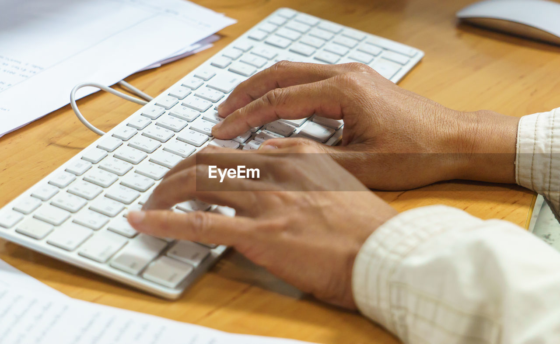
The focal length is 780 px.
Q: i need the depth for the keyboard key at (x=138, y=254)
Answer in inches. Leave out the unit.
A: 18.6
